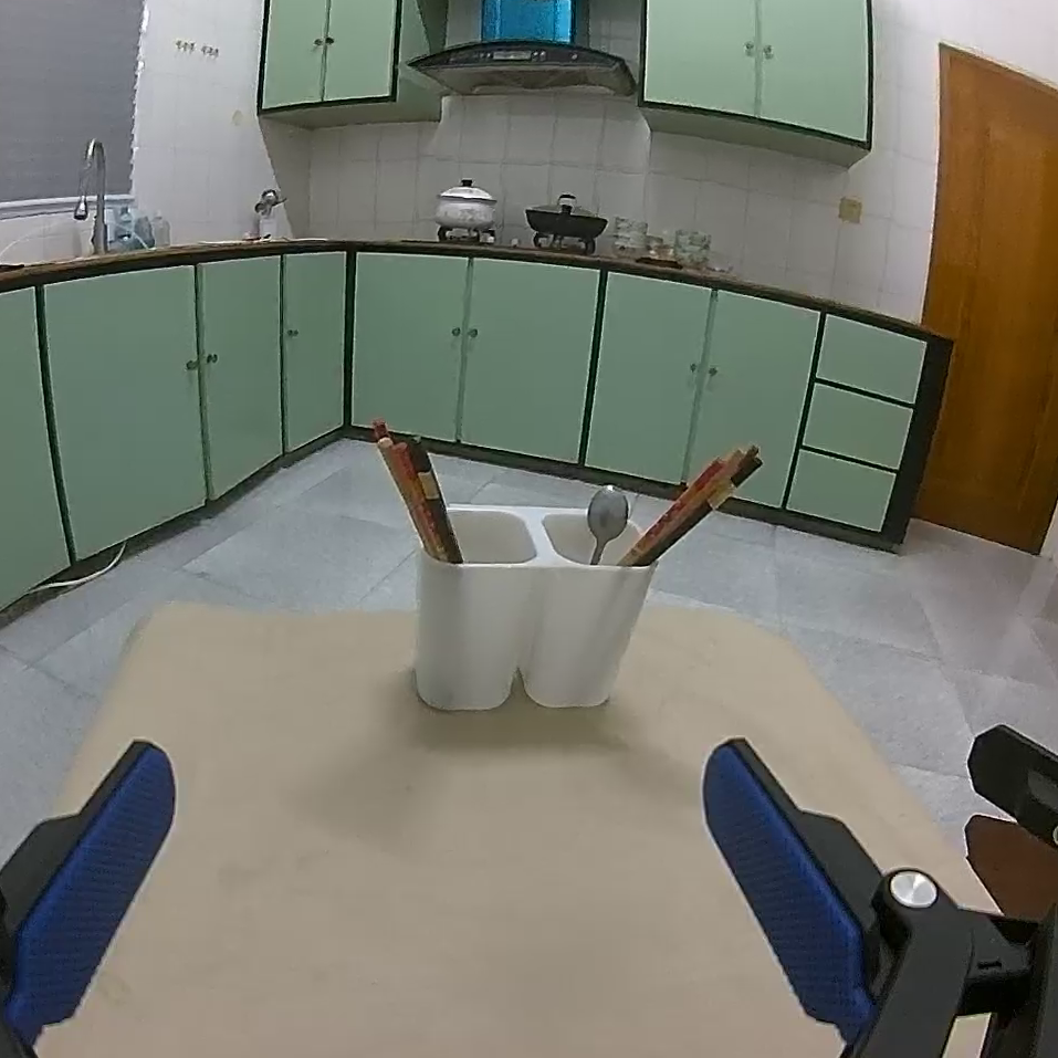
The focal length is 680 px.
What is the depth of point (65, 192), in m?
1.647
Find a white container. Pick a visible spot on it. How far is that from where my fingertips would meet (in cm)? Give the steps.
Where the fingertips would meet: pixel (438, 745), depth ≈ 13.1 cm
White container: pixel (475, 613), depth ≈ 41.0 cm
Ahead = object depth - fingertip depth = 41.0 - 13.1 = 27.9 cm
Right of the fingertips ≈ 2.2 cm
Down from the fingertips ≈ -0.8 cm
Straight-line distance = √(ahead² + right² + down²) = √(27.9² + 2.2² + (-0.8)²) = 28.0 cm
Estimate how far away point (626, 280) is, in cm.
200.0
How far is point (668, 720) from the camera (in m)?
0.456
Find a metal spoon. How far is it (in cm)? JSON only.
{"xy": [610, 507], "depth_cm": 45.2}
